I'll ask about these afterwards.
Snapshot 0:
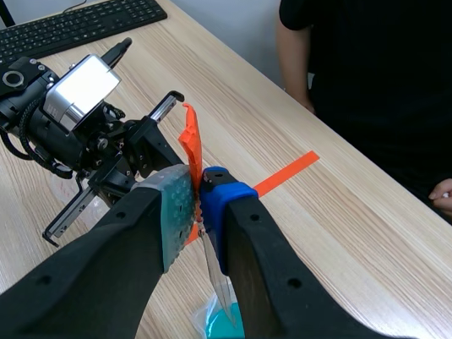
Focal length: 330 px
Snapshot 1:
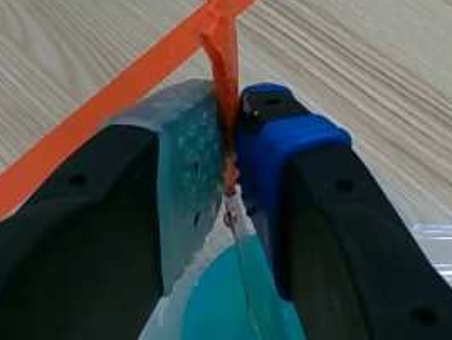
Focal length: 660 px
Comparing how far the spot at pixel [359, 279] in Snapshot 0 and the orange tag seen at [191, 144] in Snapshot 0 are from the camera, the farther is the spot at pixel [359, 279] in Snapshot 0.
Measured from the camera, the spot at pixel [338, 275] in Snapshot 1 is 0.08 m away.
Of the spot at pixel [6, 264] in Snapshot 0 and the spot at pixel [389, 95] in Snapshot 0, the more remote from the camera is the spot at pixel [389, 95] in Snapshot 0.
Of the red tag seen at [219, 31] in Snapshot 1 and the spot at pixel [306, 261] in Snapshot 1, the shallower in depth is the spot at pixel [306, 261] in Snapshot 1.
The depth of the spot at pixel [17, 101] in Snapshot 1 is 0.35 m.
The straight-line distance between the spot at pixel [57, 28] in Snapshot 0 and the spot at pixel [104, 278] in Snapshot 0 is 0.79 m.
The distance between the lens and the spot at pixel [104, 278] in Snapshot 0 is 0.07 m.
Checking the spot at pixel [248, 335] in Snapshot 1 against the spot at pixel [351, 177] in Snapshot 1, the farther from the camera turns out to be the spot at pixel [248, 335] in Snapshot 1.
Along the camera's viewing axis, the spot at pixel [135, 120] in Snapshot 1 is 0.11 m out.
